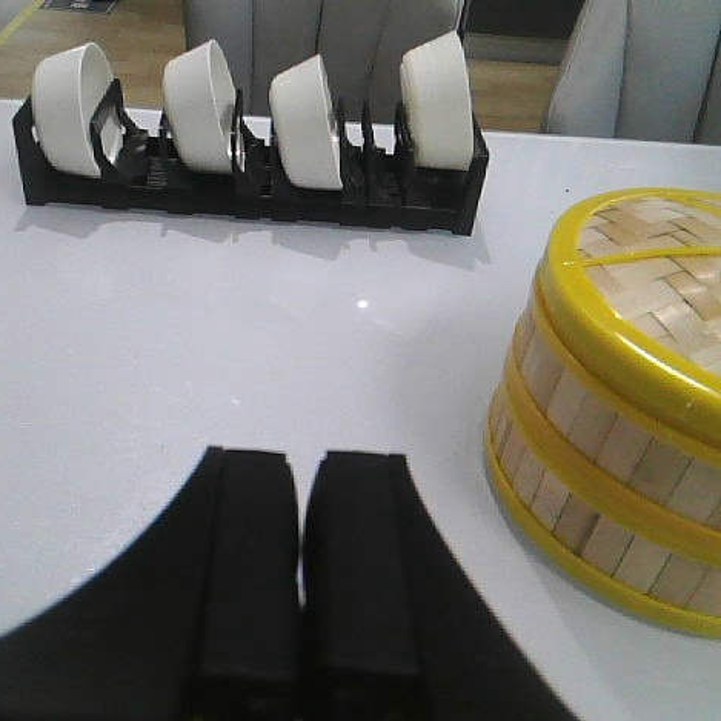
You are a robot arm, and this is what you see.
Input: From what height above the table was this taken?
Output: About 0.352 m.
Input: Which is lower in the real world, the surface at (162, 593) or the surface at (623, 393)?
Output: The surface at (623, 393).
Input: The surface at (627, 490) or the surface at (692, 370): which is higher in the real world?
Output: The surface at (692, 370).
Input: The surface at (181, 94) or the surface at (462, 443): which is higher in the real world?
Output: The surface at (181, 94).
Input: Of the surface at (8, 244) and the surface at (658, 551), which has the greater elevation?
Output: The surface at (658, 551).
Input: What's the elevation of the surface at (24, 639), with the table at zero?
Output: About 0.285 m.
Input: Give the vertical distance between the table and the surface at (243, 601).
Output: About 0.280 m.
